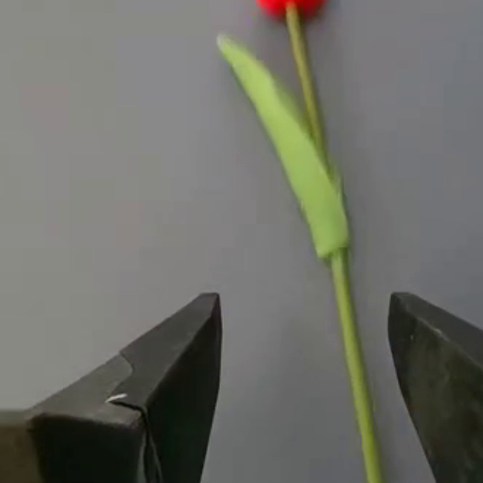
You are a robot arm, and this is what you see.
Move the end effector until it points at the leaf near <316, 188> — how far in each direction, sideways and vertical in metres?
About 0.009 metres right and 0.013 metres up.
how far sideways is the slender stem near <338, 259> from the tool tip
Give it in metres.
Estimate: 0.017 metres right.
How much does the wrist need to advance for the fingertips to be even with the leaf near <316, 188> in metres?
About 0.067 metres, forward only.
